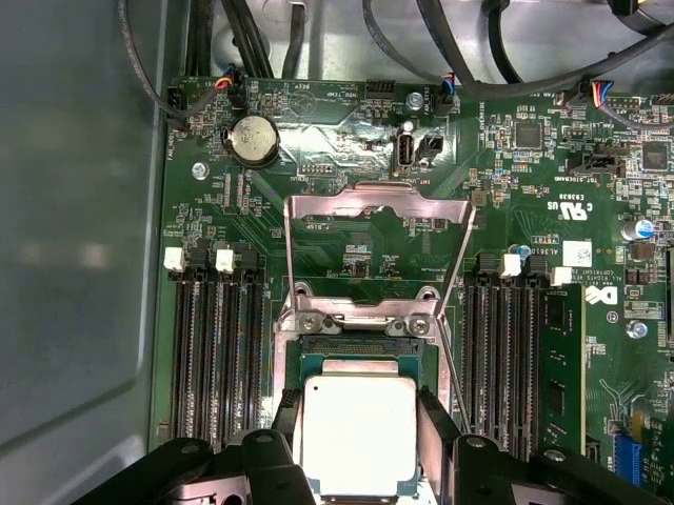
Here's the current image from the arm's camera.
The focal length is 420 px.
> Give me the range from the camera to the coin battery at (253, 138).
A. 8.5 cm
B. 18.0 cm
B. 18.0 cm
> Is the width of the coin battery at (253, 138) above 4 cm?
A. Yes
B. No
B. No
